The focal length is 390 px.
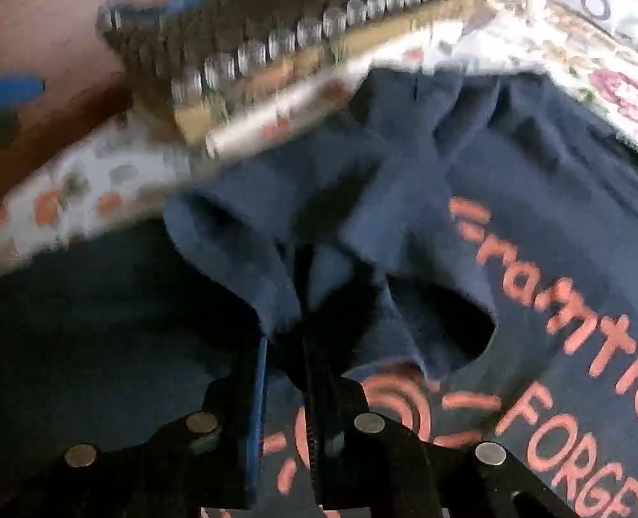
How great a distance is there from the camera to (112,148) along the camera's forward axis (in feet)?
0.963

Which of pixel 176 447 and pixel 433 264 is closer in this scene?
pixel 176 447

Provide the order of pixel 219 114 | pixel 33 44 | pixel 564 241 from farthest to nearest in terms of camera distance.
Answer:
pixel 33 44 → pixel 219 114 → pixel 564 241

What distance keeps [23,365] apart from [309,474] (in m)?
0.134

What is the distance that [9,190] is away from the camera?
0.590 m

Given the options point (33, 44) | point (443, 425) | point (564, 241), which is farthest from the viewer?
point (33, 44)

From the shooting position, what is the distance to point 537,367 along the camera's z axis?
0.121 m

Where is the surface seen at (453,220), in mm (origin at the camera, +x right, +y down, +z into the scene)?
(55, -15, 155)

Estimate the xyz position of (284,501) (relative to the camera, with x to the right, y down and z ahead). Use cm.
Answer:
(-0.9, 7.6, 10.7)

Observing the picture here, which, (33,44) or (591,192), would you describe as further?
(33,44)

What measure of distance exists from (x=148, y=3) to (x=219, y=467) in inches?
31.28

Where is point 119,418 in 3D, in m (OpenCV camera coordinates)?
(-0.072, 0.060, 0.124)

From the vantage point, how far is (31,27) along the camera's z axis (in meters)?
0.454

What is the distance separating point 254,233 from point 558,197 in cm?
13.7

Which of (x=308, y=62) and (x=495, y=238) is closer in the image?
(x=495, y=238)

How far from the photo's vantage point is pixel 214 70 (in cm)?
20.8

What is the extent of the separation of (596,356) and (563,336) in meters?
0.017

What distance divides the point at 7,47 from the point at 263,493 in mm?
746

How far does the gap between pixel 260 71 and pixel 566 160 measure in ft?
0.605

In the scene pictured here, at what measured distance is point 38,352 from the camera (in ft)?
0.463

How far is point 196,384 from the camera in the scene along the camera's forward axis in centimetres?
12.9

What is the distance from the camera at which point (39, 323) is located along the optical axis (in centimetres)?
14.8

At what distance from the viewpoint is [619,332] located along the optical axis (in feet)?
0.392
